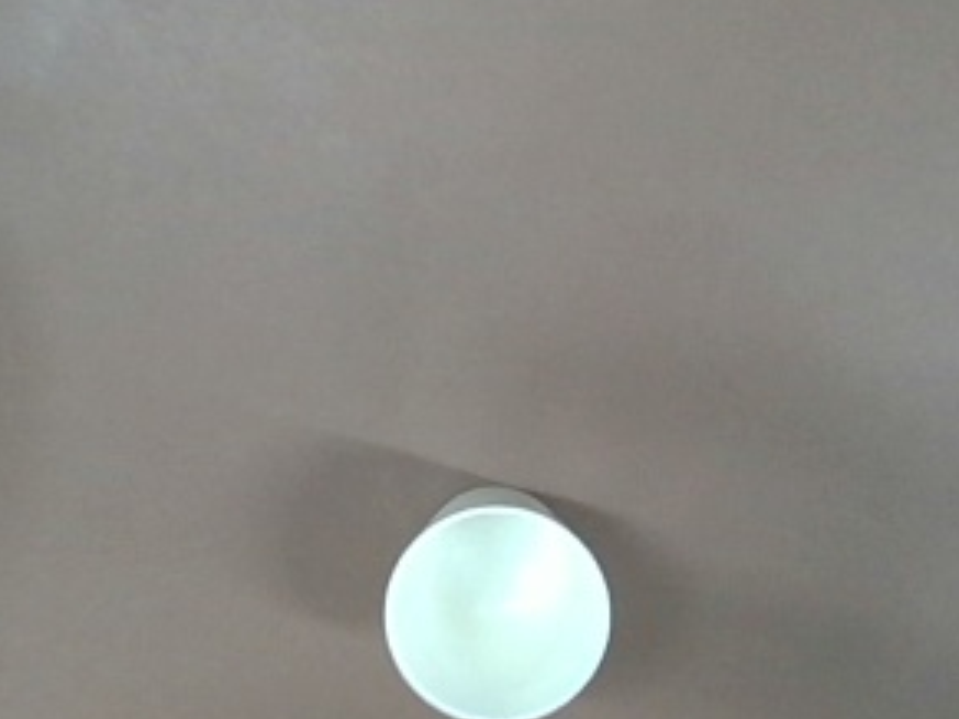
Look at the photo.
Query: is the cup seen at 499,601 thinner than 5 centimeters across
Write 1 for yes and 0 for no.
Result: 0
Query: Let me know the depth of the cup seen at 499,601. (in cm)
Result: 44.2
